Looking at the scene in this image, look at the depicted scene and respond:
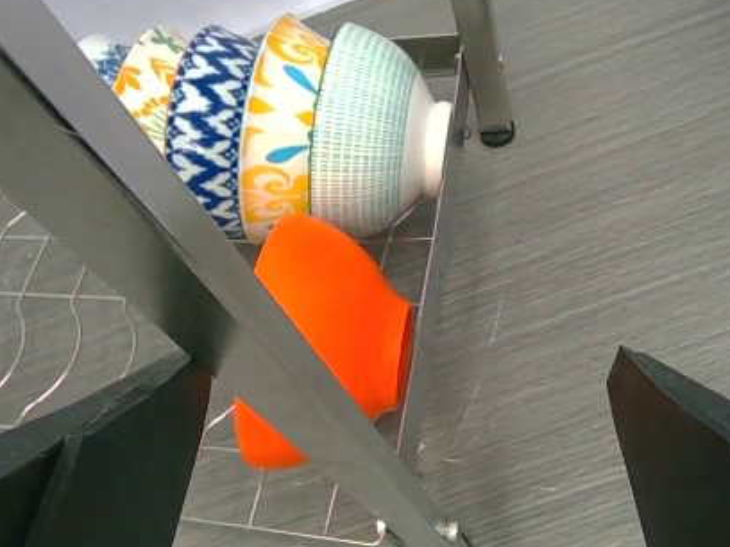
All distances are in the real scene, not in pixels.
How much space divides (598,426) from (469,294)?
0.338 feet

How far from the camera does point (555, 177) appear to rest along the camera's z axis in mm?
419

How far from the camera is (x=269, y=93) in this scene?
32.5cm

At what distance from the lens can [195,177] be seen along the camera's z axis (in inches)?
13.76

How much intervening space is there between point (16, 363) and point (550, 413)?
0.345 metres

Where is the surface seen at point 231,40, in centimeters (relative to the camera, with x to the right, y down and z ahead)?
(-6.7, -11.8, 36.3)

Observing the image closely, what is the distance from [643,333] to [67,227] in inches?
12.38

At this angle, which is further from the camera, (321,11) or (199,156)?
(321,11)

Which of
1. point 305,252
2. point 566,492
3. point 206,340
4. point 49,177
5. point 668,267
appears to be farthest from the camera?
point 668,267

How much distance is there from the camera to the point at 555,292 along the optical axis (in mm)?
380

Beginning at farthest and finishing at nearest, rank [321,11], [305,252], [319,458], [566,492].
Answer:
[321,11], [566,492], [305,252], [319,458]

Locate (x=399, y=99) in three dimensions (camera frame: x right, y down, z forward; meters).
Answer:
(0.017, -0.081, 0.327)

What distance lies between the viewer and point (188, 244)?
10.8 centimetres

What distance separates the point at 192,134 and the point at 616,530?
0.271m

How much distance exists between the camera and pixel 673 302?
1.167 ft

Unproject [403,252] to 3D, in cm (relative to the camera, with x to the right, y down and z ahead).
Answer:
(2.4, -1.2, 42.7)

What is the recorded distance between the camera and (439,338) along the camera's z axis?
387 millimetres

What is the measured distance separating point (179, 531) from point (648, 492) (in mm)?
310

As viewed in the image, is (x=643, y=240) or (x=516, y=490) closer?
(x=516, y=490)

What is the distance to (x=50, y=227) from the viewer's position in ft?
0.337

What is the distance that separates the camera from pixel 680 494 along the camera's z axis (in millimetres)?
108

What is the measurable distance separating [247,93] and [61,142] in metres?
0.248

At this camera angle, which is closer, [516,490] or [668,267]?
[516,490]
